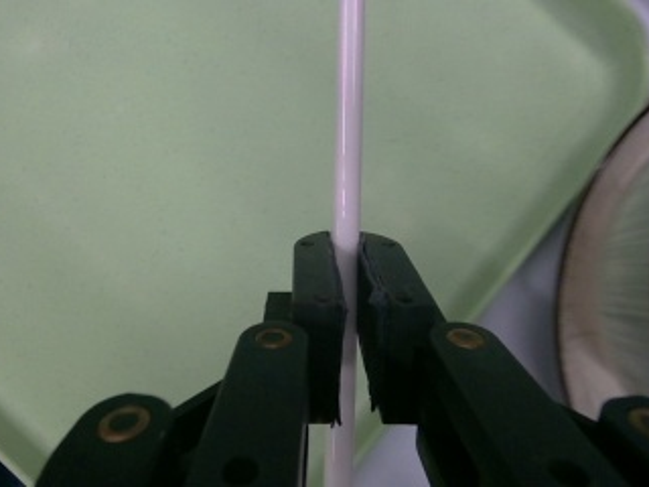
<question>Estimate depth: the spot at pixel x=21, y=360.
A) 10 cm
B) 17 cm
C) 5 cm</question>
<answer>B</answer>
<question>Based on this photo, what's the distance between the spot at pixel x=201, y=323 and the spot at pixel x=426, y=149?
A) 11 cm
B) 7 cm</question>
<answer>A</answer>
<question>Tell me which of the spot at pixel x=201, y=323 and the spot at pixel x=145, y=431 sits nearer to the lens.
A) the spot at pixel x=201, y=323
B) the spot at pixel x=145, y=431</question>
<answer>B</answer>
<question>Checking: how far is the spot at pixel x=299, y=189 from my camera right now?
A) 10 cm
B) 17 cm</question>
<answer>B</answer>
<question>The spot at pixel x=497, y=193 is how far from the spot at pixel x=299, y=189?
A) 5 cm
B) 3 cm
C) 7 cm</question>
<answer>C</answer>
